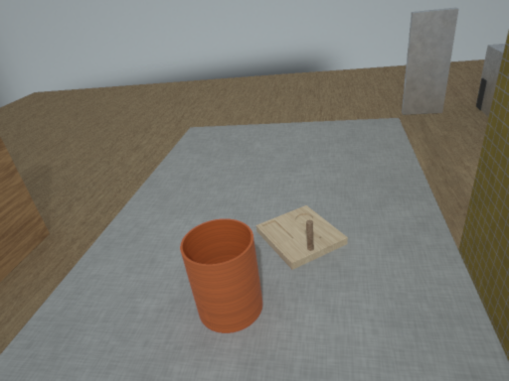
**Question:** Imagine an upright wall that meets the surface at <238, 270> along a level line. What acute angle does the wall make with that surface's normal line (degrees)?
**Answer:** 90°

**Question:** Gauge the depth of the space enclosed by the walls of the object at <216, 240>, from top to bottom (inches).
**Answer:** 5 in

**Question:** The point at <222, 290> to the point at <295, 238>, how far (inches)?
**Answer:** 9 in

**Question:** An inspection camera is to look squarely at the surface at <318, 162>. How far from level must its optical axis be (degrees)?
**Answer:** 90°

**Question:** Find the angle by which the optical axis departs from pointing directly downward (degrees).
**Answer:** 59°

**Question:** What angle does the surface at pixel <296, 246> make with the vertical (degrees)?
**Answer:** 90°

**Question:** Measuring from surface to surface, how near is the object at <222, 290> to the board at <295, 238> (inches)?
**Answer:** 3 in

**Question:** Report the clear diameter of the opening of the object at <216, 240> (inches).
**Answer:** 4 in

